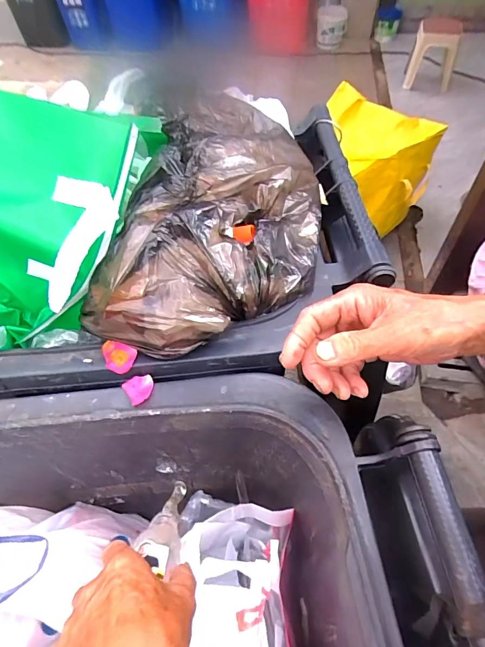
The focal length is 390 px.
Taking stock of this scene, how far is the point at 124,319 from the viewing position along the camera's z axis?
36.6 cm

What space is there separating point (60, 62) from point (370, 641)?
2908 mm

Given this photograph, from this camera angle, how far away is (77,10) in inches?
82.71

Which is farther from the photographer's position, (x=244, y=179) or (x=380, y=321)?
(x=244, y=179)

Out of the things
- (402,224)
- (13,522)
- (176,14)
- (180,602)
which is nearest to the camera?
(180,602)

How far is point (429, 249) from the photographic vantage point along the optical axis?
73.38 inches

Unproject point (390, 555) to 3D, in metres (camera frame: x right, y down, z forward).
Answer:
(0.139, 0.218, 0.363)

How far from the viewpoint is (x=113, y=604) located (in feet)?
0.87

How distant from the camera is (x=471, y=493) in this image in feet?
3.84

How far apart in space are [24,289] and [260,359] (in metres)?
0.26

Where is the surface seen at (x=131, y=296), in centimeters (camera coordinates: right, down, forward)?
(-10.1, -2.4, 35.0)

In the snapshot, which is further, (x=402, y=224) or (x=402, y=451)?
(x=402, y=224)

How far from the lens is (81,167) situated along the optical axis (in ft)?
1.28

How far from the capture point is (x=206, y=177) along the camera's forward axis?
392 millimetres

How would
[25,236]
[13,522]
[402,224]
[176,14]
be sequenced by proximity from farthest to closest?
[176,14], [402,224], [13,522], [25,236]

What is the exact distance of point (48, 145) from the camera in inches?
15.24

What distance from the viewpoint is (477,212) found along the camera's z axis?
1455mm

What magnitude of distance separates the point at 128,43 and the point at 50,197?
8.396ft

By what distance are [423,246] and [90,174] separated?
5.944 feet

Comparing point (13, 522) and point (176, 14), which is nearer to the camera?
point (13, 522)

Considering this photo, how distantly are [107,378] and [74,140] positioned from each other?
243 mm

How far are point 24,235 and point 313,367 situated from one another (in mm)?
304

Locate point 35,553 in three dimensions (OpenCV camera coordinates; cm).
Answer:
(-25.4, 28.2, 47.4)
